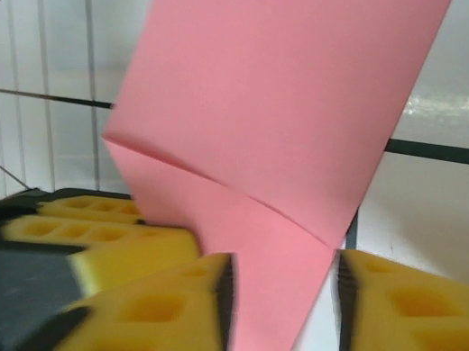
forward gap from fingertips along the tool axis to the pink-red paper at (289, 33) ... 57 mm.
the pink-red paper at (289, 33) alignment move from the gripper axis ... Right 2 mm, then up 50 mm.
